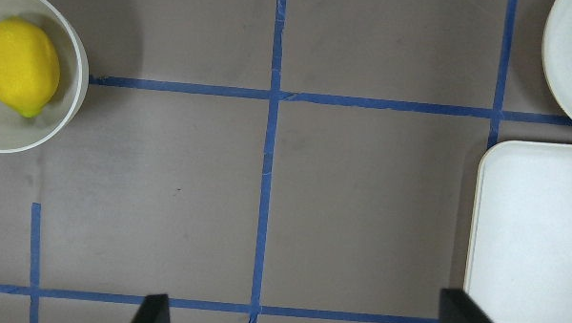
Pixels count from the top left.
### the move, not forward, that aims the claw at the lemon at column 20, row 62?
A. left: 24.0 cm; down: 10.2 cm
B. right: 24.0 cm; down: 10.2 cm
C. left: 24.0 cm; up: 10.2 cm
D. right: 24.0 cm; up: 10.2 cm
C. left: 24.0 cm; up: 10.2 cm

### Would moving the gripper 40 cm in its pointing direction leave it still before the lemon at column 20, row 62?
A. Yes
B. No
B. No

